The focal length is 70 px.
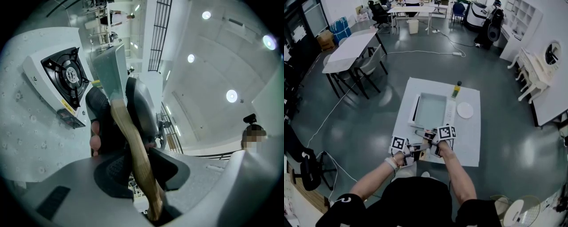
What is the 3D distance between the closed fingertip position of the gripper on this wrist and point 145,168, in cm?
4.4

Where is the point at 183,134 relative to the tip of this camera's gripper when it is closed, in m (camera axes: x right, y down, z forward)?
(3.629, 1.732, 5.030)

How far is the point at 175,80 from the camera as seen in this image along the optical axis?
4.922 metres

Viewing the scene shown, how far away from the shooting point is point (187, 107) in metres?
4.690

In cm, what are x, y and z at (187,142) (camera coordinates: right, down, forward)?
(376.9, 240.6, 469.0)

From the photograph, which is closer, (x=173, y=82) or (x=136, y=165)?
(x=136, y=165)

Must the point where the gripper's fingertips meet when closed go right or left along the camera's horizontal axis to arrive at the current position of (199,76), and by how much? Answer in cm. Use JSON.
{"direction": "right", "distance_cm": 355.9}

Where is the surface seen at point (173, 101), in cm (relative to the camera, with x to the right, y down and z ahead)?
(291.6, -108.7, 577.8)

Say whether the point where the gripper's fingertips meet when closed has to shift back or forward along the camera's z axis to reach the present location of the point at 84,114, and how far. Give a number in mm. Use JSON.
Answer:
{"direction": "forward", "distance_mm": 161}

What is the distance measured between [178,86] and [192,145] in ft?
15.924

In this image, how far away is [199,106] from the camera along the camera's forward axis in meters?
3.690

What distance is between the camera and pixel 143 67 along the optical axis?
403.7 centimetres

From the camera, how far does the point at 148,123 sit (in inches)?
3.58

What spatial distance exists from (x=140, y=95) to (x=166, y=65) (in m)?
5.995

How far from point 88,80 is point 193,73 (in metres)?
5.320

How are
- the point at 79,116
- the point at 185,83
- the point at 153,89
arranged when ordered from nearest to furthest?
the point at 79,116, the point at 153,89, the point at 185,83

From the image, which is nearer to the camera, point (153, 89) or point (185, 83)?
point (153, 89)

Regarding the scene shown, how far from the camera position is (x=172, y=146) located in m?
3.850

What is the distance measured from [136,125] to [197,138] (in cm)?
594.1

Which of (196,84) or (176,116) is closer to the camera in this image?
(196,84)

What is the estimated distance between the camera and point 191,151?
3790 millimetres

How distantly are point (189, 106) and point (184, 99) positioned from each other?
0.686 metres

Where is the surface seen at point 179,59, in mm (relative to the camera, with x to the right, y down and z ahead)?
(2735, -3862, 3691)

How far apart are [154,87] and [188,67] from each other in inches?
115.02

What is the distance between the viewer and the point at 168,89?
581.8 centimetres

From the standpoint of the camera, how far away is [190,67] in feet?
10.882

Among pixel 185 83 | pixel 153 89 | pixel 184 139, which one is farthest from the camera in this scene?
pixel 184 139
